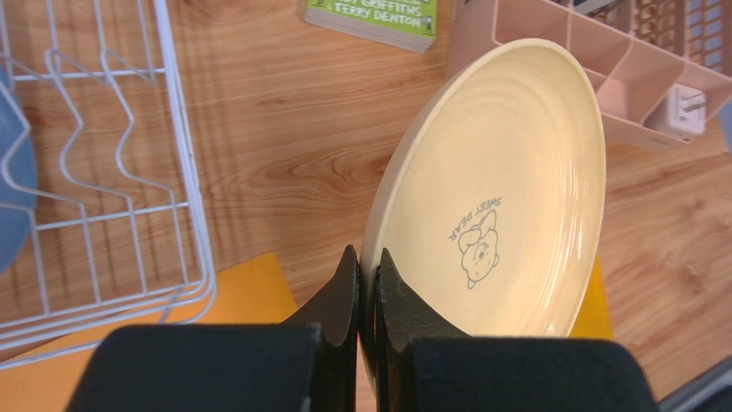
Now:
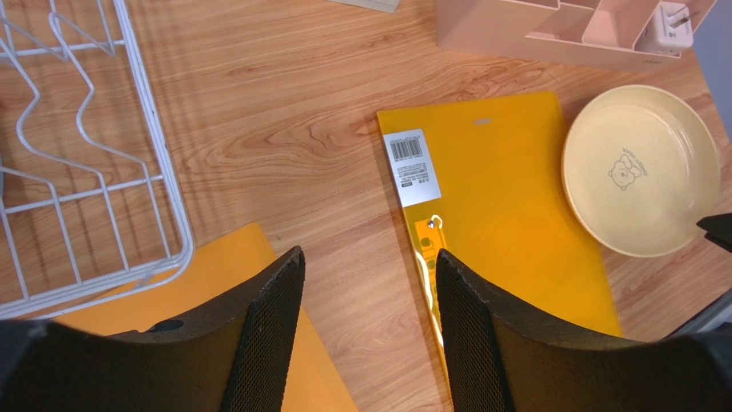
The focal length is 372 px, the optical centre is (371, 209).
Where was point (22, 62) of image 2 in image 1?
[65, 83]
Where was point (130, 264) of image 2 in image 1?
[148, 286]
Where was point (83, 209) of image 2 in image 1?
[108, 227]
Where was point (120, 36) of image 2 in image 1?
[161, 65]
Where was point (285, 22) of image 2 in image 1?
[318, 56]
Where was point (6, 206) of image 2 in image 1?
[37, 222]
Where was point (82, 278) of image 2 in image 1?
[102, 297]
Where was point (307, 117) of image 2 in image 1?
[331, 151]
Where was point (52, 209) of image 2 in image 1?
[79, 227]
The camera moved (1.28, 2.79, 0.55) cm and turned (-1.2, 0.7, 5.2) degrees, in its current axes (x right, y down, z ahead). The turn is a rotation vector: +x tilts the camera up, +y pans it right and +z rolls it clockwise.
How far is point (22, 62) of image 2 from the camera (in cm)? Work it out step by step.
In image 1: (65, 83)
Lens distortion: small
Without the rotation = (65, 83) rotated by (1.2, -0.7, -5.2) degrees = (44, 102)
Disparity in y = 102 - 62 = 40 px
Pixels from centre = 102 - 209 = -107 px
Depth = (focal length * move down - pixels from centre * move ahead) / disparity = (372 * 2.79 - (-107) * 0.55) / 40 = (1037.88 - (-58.85)) / 40 = 1096.73 / 40 = 27.4 cm
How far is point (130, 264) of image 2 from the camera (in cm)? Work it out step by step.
In image 1: (148, 286)
Lens distortion: small
Without the rotation = (148, 286) rotated by (1.2, -0.7, -5.2) degrees = (150, 299)
Disparity in y = 299 - 264 = 35 px
Pixels from centre = 299 - 209 = 90 px
Depth = (focal length * move down - pixels from centre * move ahead) / disparity = (372 * 2.79 - 90 * 0.55) / 35 = (1037.88 - 49.5) / 35 = 988.38 / 35 = 28.2 cm
